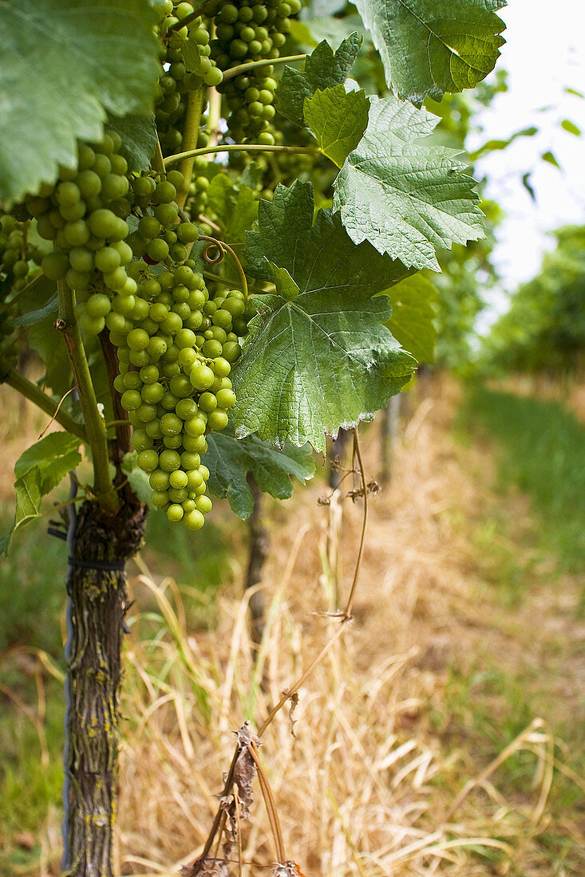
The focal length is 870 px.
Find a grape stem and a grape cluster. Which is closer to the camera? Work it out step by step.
Grape stem: pixel (86, 399), depth ≈ 49.9 cm
Grape cluster: pixel (145, 312), depth ≈ 42.6 cm
Compare the depths: 42.6 < 49.9
Answer: grape cluster
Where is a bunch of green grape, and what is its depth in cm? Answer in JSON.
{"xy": [177, 380], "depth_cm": 44.0}
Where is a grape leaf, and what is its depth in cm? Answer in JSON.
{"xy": [314, 326], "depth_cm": 49.5}
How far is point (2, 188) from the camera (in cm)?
34.3
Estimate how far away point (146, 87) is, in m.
0.367
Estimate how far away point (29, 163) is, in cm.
34.4
